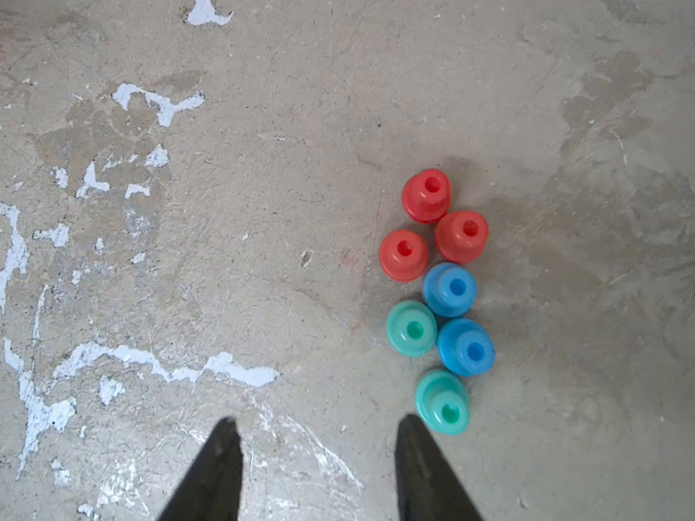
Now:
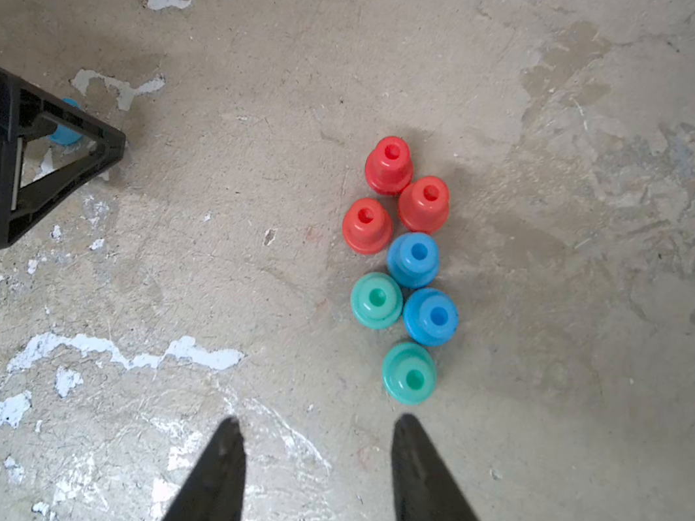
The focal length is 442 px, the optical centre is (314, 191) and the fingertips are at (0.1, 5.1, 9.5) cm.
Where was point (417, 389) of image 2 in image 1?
[453, 423]
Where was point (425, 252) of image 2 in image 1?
[463, 287]
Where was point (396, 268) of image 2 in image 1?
[432, 298]
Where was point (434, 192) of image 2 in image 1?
[474, 227]
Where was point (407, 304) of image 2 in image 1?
[441, 333]
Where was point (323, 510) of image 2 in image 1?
out of view
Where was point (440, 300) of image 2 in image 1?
[477, 336]
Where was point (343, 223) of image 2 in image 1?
[379, 250]
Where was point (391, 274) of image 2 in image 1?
[426, 303]
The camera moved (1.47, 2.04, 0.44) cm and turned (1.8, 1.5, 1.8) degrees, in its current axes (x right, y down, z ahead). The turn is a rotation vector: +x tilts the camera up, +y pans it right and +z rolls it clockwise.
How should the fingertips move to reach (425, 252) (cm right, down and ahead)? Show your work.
Same point in image 1: (463, 287)
Lens distortion: small
Corrected for the turn = (463, 287) rotated by (-1.8, -1.5, -1.8) degrees = (454, 296)
Parallax in y = 296 - 252 = 44 px
Pixels from centre = 296 - 191 = 105 px
Depth = (focal length * move down - pixels from centre * move ahead) / parallax = (442 * 2.04 - 105 * 0.44) / 44 = (901.68 - 46.2) / 44 = 855.48 / 44 = 19.4 cm
Right of the camera ≈ 4.9 cm
Down from the camera ≈ 2.5 cm
From the fingertips = (right, down, depth) - fingertips = (4.9, 2.5, 19.4) - (0.1, 5.1, 9.5) = (4.8, -2.6, 9.9) cm
Between the fingers? no
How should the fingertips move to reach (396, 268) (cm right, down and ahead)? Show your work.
Same point in image 1: (432, 298)
Lens distortion: small
Corrected for the turn = (432, 298) rotated by (-1.8, -1.5, -1.8) degrees = (424, 308)
Parallax in y = 308 - 268 = 40 px
Pixels from centre = 308 - 191 = 117 px
Depth = (focal length * move down - pixels from centre * move ahead) / parallax = (442 * 2.04 - 117 * 0.44) / 40 = (901.68 - 51.48) / 40 = 850.2 / 40 = 21.3 cm
Right of the camera ≈ 4.0 cm
Down from the camera ≈ 3.4 cm
From the fingertips = (right, down, depth) - fingertips = (4.0, 3.4, 21.3) - (0.1, 5.1, 9.5) = (3.9, -1.7, 11.8) cm
Between the fingers? no
